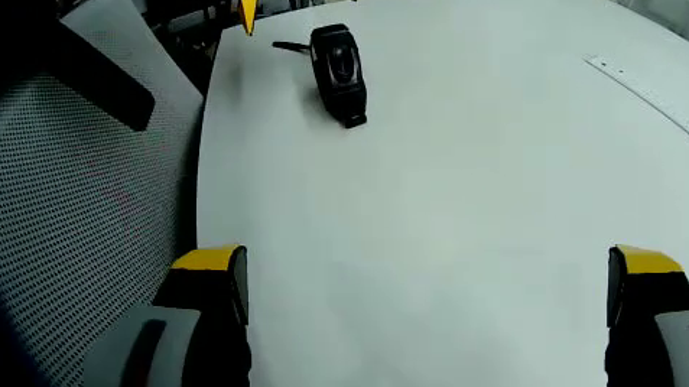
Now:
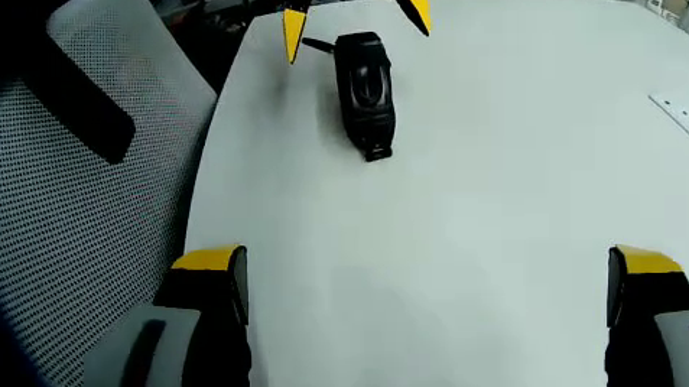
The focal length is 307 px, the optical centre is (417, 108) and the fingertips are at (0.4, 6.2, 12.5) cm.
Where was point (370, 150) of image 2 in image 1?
[348, 118]
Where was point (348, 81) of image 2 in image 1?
[326, 62]
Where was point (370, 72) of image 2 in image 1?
[344, 52]
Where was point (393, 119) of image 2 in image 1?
[364, 92]
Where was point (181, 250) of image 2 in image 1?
[186, 246]
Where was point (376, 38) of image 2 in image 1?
[344, 28]
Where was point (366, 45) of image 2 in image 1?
[336, 33]
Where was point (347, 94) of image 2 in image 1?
[325, 73]
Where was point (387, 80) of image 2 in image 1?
[357, 60]
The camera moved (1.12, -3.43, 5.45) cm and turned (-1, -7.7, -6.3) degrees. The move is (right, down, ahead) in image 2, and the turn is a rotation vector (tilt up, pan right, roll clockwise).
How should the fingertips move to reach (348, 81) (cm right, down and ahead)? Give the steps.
Match in image 1: (326, 62)
Lens distortion: small
With the camera's turn undone = (326, 62) rotated by (1, 7.7, 6.3) degrees = (375, 51)
Disparity in y = 51 - 81 = -30 px
Pixels from centre = 51 - 108 = -57 px
Depth = (focal length * move down - pixels from centre * move ahead) / disparity = (307 * (-3.43) - (-57) * 5.45) / (-30) = (-1053.01 - (-310.65)) / (-30) = -742.36 / (-30) = 24.7 cm
Right of the camera = (x - centre x) * depth / focal length = (348 - 417) * 24.7 / 307 = -5.6 cm
Down from the camera = (y - centre y) * depth / focal length = (81 - 108) * 24.7 / 307 = -2.2 cm
From the fingertips = (right, down, depth) - fingertips = (-5.6, -2.2, 24.7) - (0.4, 6.2, 12.5) = (-6.0, -8.4, 12.2) cm
Would the fingertips close on that exact spot? no
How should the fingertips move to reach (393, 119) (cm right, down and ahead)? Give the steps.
Match in image 1: (364, 92)
Lens distortion: small
With the camera's turn undone = (364, 92) rotated by (1, 7.7, 6.3) degrees = (408, 83)
Disparity in y = 83 - 119 = -36 px
Pixels from centre = 83 - 108 = -25 px
Depth = (focal length * move down - pixels from centre * move ahead) / disparity = (307 * (-3.43) - (-25) * 5.45) / (-36) = (-1053.01 - (-136.25)) / (-36) = -916.76 / (-36) = 25.5 cm
Right of the camera = (x - centre x) * depth / focal length = (393 - 417) * 25.5 / 307 = -2.0 cm
Down from the camera = (y - centre y) * depth / focal length = (119 - 108) * 25.5 / 307 = 0.9 cm
From the fingertips = (right, down, depth) - fingertips = (-2.0, 0.9, 25.5) - (0.4, 6.2, 12.5) = (-2.4, -5.3, 13.0) cm
Would the fingertips close on that exact spot? no
